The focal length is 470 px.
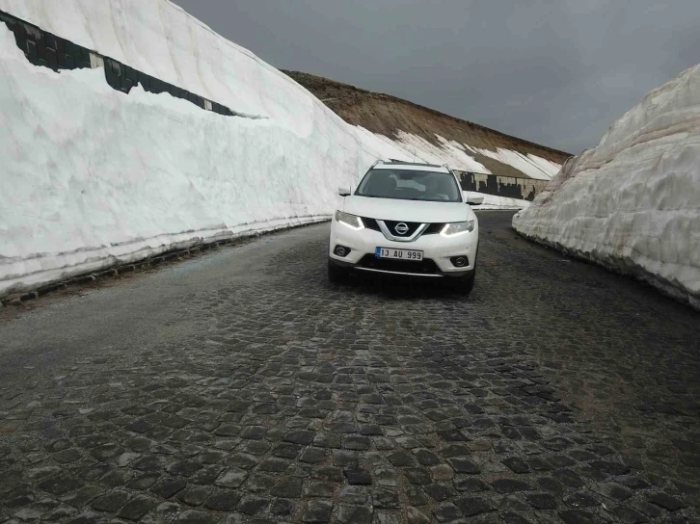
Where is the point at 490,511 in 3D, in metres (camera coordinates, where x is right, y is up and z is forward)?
(0.61, -1.09, 2.03)

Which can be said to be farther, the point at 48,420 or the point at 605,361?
the point at 605,361

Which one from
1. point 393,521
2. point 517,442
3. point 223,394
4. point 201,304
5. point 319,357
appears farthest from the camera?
point 201,304

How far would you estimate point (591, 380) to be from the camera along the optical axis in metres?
3.47

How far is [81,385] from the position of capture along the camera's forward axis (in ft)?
10.5

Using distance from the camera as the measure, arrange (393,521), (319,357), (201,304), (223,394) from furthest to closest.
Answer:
(201,304)
(319,357)
(223,394)
(393,521)

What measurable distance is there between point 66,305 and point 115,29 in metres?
10.6

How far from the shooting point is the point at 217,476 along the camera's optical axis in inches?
87.1

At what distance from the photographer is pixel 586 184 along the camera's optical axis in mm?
10492

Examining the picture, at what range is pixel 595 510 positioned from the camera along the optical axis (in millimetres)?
2047

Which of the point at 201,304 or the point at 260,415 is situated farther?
the point at 201,304

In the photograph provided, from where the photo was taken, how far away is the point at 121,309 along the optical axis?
5.14m

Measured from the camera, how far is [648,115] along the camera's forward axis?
8.95 metres

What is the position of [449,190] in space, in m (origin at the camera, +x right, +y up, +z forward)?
(1.51, 1.08, 7.02)

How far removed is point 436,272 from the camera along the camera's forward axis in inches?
227

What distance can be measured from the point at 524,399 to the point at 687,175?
16.7 feet

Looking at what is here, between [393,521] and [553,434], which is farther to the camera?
[553,434]

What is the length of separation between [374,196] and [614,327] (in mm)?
3481

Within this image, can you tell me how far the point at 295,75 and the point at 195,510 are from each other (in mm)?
68354

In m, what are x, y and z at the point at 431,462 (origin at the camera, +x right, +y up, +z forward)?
(0.42, -1.03, 2.37)

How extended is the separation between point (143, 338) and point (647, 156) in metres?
8.41

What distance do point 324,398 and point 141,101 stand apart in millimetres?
9684

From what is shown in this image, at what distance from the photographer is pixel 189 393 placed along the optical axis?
3082 millimetres
